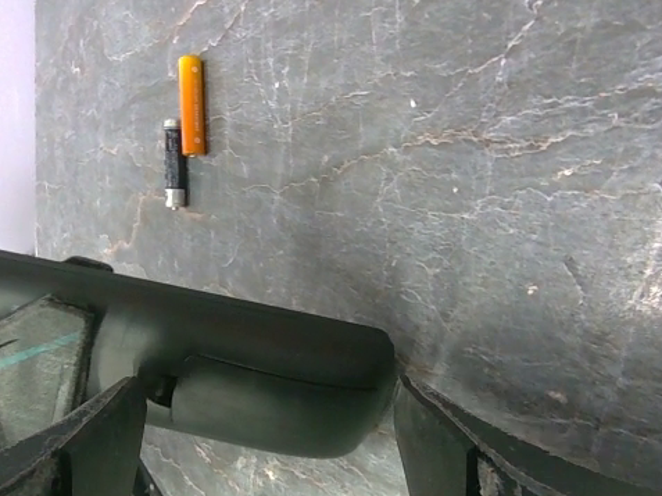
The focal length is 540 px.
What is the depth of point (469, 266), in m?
0.143
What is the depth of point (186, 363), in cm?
14.7
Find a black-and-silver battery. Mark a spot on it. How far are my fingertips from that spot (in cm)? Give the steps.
Where the fingertips would meet: pixel (266, 389), depth: about 14.9 cm
Black-and-silver battery: pixel (174, 161), depth: about 26.3 cm
Ahead = object depth - fingertip depth = 26.3 - 14.9 = 11.4 cm
Right of the fingertips: about -4.7 cm
Down from the fingertips: about -9.7 cm
Straight-line distance = sqrt(ahead^2 + right^2 + down^2) = sqrt(11.4^2 + (-4.7)^2 + (-9.7)^2) = 15.7 cm
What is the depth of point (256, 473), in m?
0.244
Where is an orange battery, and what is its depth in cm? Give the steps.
Location: (189, 64)
Opposite edges: (189, 55), (194, 154)
Apparent size = sqrt((194 - 189)^2 + (154 - 55)^2) = 99 px
Real size: about 4.3 cm
Distance from the camera = focal length * real size / apparent size = 540 * 4.3 / 99 = 23.5 cm
